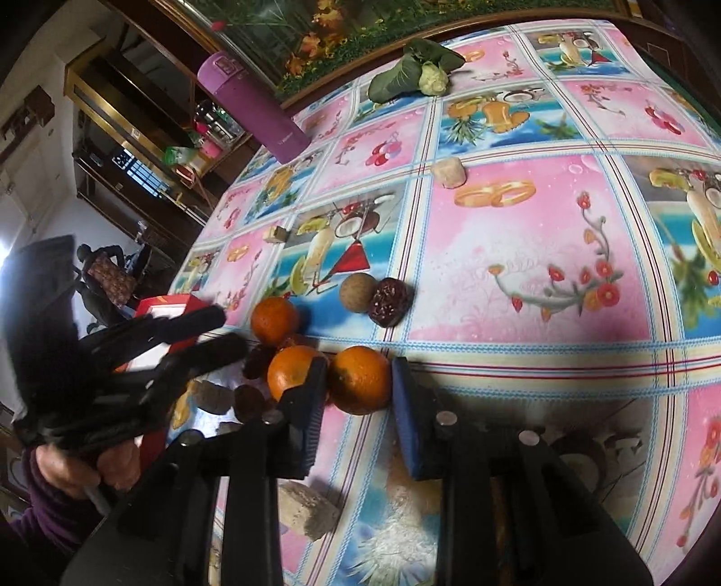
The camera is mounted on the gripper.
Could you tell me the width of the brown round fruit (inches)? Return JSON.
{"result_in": 0.8}
